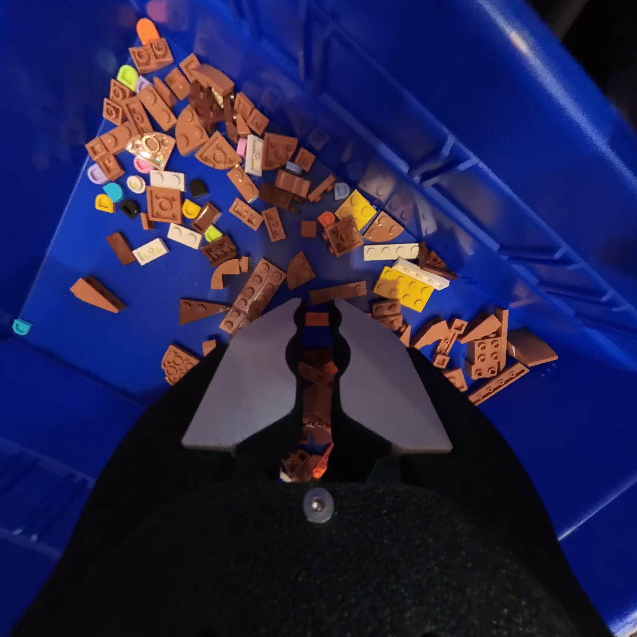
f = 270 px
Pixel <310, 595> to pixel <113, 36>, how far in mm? 196 millimetres.
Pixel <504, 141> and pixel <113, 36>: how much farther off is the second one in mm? 50 millimetres.
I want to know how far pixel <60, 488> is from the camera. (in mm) 123 millimetres.
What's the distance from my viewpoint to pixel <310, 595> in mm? 40 millimetres.
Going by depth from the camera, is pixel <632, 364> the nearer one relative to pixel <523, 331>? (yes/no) Yes.
